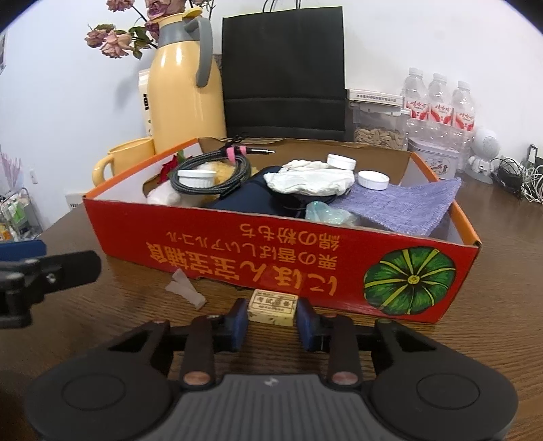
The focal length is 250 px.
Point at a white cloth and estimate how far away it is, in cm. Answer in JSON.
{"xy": [312, 178], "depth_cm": 19.4}
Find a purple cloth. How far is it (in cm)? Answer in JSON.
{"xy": [408, 210], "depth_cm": 16.7}
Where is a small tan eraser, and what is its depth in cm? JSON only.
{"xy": [268, 307], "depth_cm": 15.8}
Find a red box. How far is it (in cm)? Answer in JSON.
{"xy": [411, 277], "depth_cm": 13.5}
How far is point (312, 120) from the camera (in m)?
0.451
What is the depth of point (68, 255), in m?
0.102
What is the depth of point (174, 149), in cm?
32.1
